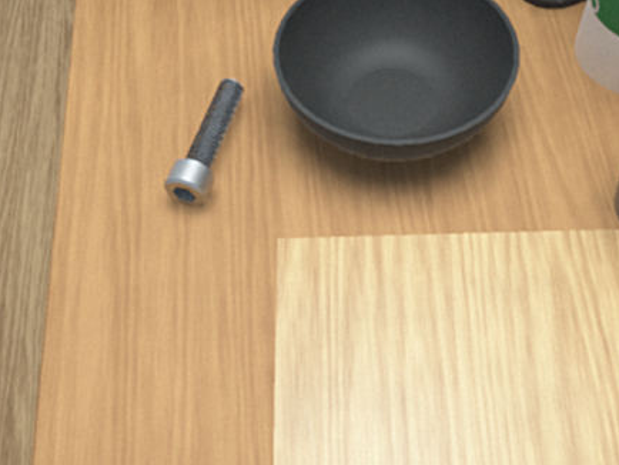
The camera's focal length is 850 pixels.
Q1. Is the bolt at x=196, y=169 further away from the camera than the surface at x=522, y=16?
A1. nope

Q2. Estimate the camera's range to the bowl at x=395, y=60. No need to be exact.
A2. 21 inches

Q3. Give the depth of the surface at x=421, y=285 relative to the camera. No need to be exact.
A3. 17 inches

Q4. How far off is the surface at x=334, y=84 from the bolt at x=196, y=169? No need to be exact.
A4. 4 inches

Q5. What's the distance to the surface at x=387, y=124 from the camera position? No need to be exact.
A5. 20 inches

